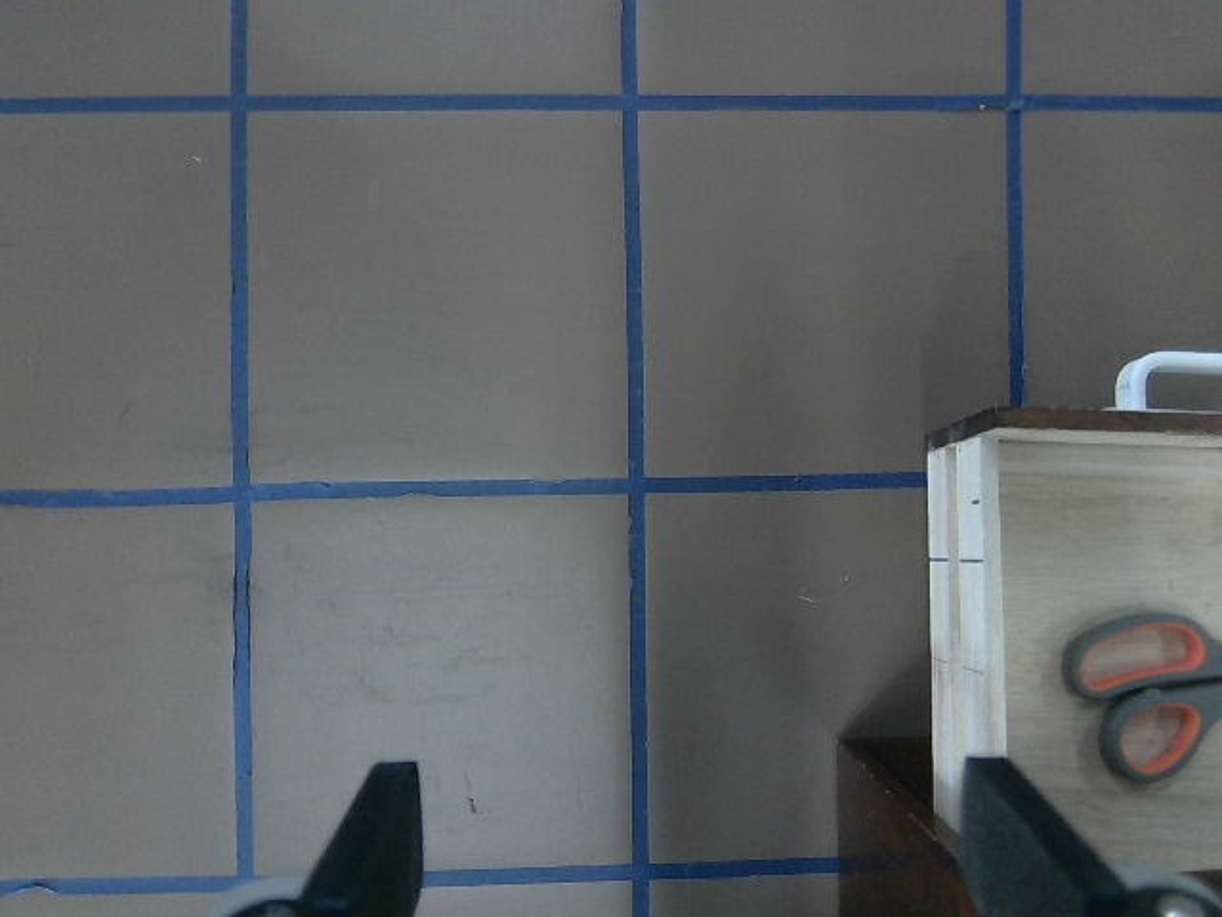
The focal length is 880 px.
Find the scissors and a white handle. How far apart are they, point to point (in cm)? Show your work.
Scissors: at (1152, 663), depth ~ 43.6 cm
White handle: at (1165, 362), depth ~ 41.9 cm
Difference across the image ~ 14.8 cm
Depth difference = 43.6 - 41.9 = 1.7 cm
Straight-line distance = sqrt(difference across the image**2 + depth difference**2) = sqrt(14.8**2 + 1.7**2) = 14.9 cm
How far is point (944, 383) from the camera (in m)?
0.56
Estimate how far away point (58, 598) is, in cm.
53.8
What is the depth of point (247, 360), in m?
0.54
